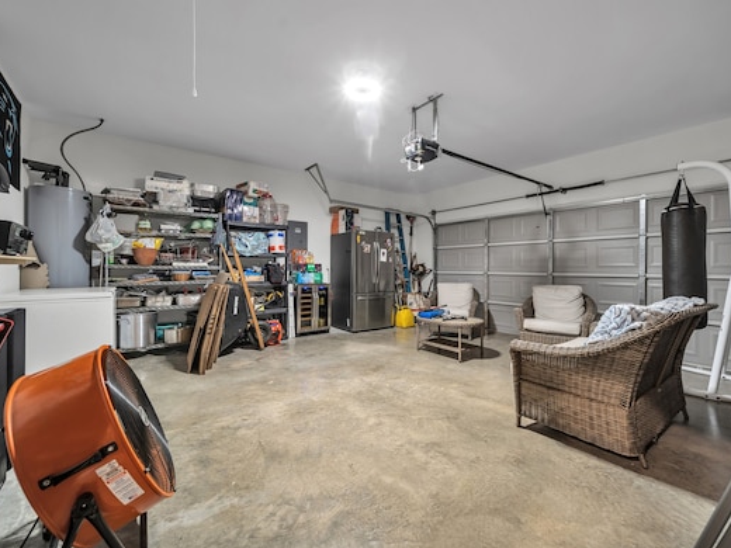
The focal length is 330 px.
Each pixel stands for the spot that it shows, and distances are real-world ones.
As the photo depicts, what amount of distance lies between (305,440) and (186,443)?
29.3 inches

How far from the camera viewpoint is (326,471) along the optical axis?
70.5 inches

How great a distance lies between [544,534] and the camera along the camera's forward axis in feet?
4.27

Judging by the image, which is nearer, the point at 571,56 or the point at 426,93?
the point at 571,56

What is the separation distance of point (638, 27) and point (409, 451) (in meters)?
3.19

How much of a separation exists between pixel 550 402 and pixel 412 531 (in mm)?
1209

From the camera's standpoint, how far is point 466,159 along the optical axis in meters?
4.23

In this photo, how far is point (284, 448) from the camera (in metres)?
2.03

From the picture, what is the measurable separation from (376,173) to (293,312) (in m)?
2.78

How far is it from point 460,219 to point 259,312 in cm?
405

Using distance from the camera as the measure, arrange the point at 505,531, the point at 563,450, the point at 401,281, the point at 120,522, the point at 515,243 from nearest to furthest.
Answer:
the point at 120,522
the point at 505,531
the point at 563,450
the point at 515,243
the point at 401,281

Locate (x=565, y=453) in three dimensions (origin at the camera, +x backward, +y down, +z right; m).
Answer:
(-1.86, 1.06, 1.19)

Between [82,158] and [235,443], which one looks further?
[82,158]

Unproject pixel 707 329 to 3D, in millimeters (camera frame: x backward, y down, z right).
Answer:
(-3517, 638, 3933)

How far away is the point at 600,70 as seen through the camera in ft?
8.71

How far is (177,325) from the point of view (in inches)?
174

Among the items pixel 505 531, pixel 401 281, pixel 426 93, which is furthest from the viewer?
pixel 401 281

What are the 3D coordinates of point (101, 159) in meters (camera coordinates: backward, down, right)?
(-4.29, -1.41, -3.22)

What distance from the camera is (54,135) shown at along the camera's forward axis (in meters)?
4.03

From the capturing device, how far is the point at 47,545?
1393mm

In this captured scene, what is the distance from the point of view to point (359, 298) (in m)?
5.84

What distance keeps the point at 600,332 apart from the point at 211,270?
449 cm

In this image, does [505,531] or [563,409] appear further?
[563,409]
